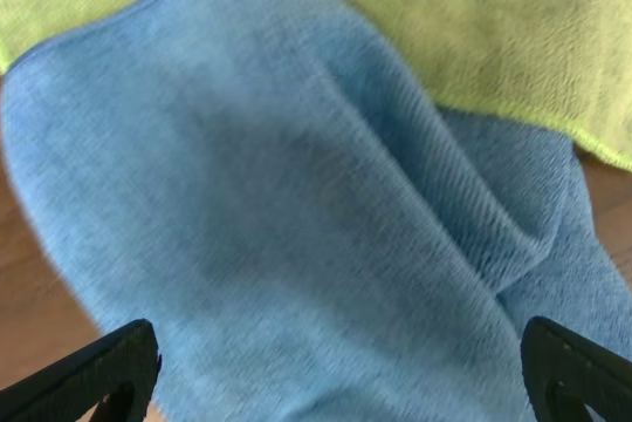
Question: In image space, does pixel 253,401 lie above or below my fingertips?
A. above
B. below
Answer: B

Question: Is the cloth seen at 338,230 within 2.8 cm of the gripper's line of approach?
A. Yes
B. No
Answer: A

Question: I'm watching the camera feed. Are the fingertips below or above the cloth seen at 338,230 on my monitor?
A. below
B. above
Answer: A

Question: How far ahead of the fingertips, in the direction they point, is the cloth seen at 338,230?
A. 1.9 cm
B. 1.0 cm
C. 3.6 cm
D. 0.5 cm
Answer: C

